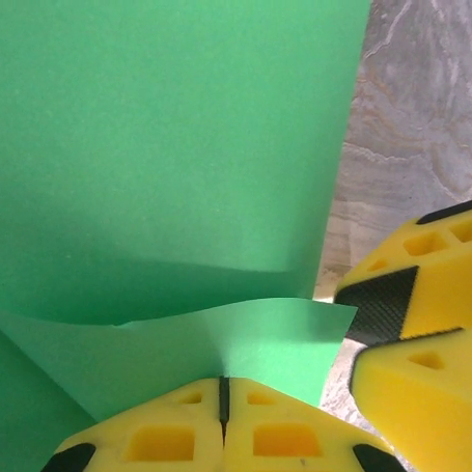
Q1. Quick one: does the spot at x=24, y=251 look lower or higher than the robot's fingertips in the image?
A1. higher

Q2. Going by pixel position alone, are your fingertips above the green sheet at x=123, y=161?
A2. nope

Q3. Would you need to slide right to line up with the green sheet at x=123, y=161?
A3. nope

